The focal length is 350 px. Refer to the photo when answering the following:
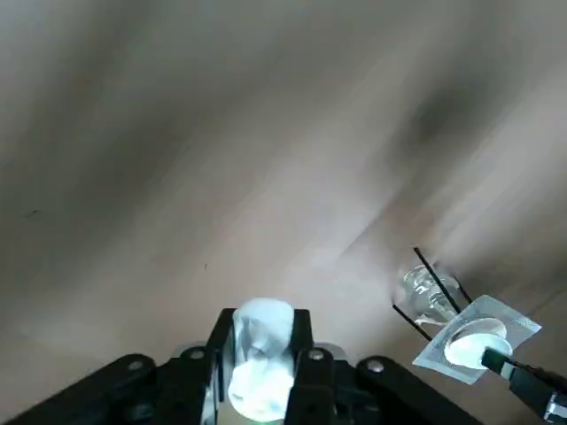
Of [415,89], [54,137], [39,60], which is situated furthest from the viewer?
[415,89]

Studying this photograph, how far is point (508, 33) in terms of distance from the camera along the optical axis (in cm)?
38.3

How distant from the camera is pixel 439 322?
49.7 centimetres

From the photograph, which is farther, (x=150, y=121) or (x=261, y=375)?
(x=150, y=121)

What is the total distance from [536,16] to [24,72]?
0.532m

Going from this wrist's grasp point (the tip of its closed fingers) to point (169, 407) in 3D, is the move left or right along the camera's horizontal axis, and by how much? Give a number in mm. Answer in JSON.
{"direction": "left", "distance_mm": 18}

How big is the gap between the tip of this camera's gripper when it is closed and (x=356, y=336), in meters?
0.463

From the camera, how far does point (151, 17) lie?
31.4cm

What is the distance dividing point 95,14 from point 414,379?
0.372 m

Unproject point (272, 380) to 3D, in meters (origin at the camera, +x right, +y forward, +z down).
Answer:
(-0.005, 0.133, 0.063)

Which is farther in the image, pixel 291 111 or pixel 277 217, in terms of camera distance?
pixel 277 217

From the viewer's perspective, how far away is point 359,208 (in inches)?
17.96

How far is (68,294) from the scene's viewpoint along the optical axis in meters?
0.432

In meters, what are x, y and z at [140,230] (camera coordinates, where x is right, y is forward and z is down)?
(-0.173, 0.411, 0.016)

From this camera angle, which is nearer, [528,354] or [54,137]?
[54,137]

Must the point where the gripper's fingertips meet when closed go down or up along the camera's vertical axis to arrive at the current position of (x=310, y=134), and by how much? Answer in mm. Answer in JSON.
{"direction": "up", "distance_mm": 146}

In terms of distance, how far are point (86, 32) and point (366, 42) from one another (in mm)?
271

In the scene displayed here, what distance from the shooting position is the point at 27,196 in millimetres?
367

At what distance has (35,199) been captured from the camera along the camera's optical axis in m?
0.370

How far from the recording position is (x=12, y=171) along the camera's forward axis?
35.3 cm

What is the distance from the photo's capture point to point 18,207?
14.59 inches

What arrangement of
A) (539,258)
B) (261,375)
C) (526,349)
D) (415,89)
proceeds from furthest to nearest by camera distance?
(526,349) → (539,258) → (415,89) → (261,375)

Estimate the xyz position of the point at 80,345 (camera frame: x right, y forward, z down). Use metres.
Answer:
(-0.285, 0.473, 0.179)

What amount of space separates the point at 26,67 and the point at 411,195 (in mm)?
448

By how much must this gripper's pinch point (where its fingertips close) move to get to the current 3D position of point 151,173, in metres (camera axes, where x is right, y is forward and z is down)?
(-0.141, 0.226, -0.099)

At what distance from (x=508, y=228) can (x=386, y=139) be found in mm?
270

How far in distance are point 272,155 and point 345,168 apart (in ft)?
0.309
